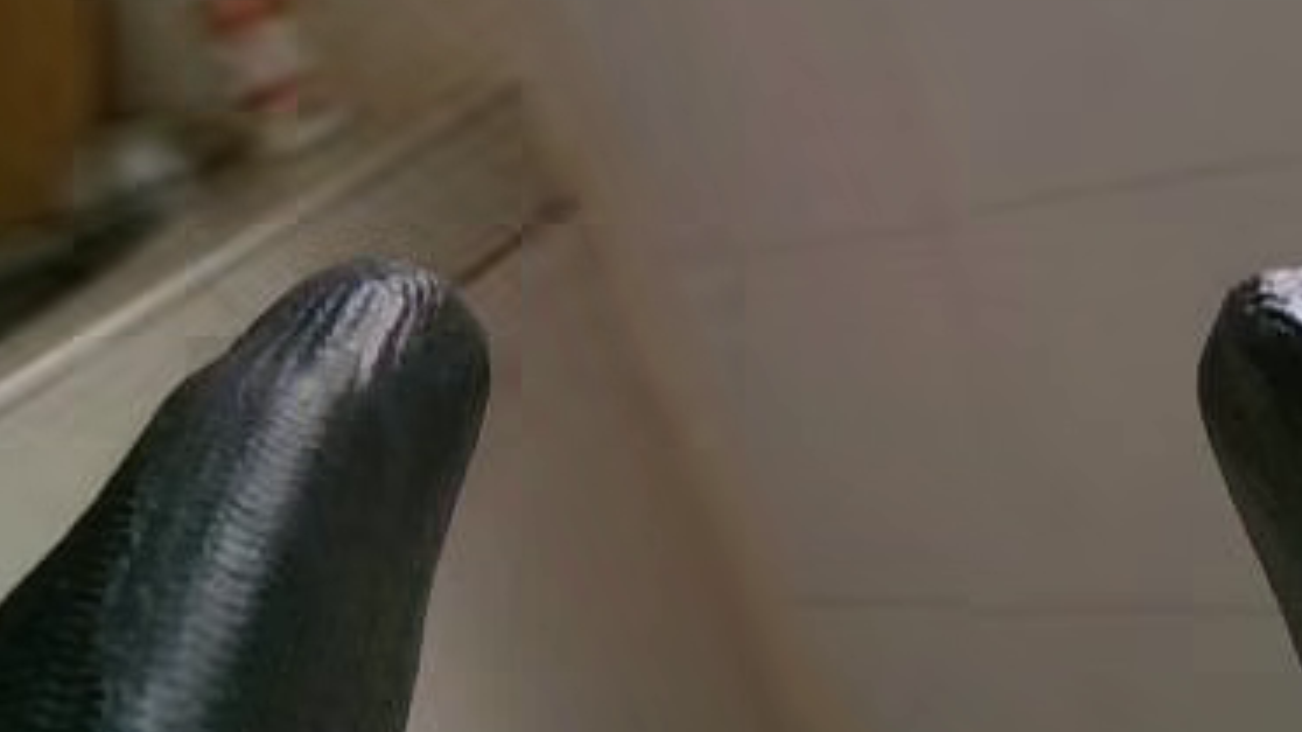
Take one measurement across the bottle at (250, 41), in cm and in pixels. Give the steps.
Real span ≈ 5.1 cm
Opposite edges: (214, 56), (299, 23)
Span in the image = √((299 - 214)² + (56 - 23)²) = 91 px
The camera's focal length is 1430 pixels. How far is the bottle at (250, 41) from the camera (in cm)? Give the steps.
Depth = focal length · real span / span in the image = 1430 · 5.1 / 91 = 80.1 cm
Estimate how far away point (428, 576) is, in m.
0.095
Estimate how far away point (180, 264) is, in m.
0.644
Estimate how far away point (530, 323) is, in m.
0.803
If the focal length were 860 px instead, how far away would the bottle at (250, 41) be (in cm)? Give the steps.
Depth = focal length · real span / span in the image = 860 · 5.1 / 91 = 48.2 cm
